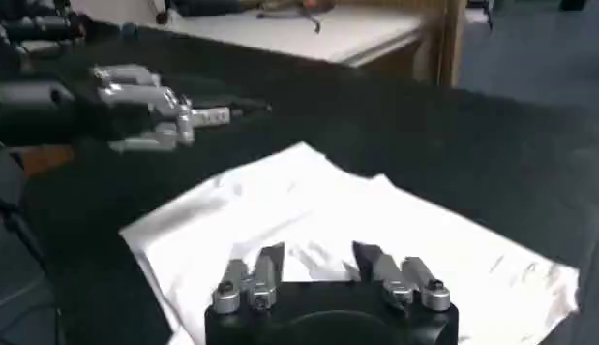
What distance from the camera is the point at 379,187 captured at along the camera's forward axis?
372mm

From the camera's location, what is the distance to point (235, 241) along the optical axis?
31.6 cm

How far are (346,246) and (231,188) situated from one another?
6.46 inches

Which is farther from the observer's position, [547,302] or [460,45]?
[460,45]

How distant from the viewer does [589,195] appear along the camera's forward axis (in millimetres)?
326

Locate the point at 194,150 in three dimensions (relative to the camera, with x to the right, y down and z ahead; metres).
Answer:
(-0.166, -0.035, 0.506)

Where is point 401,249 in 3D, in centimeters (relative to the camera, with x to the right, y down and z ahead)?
(9.5, 7.1, 29.0)

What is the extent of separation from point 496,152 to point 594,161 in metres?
0.104

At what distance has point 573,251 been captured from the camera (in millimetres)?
273

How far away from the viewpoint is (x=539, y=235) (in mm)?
292

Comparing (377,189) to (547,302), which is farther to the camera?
(377,189)

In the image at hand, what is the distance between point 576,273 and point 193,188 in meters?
0.409

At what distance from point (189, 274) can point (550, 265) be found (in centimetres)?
31.5

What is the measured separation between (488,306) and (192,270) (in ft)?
0.812

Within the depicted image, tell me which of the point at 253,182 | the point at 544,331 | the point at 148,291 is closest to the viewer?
the point at 544,331

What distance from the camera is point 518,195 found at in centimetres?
34.0

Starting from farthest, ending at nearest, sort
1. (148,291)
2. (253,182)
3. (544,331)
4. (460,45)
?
(460,45)
(253,182)
(148,291)
(544,331)

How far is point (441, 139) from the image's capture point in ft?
1.486

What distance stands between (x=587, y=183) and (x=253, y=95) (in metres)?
0.567

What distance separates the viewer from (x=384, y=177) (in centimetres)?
39.1

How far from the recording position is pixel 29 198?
446 mm

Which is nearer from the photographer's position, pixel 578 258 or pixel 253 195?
pixel 578 258

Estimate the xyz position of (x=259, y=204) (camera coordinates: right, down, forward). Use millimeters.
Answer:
(-45, 37, 360)
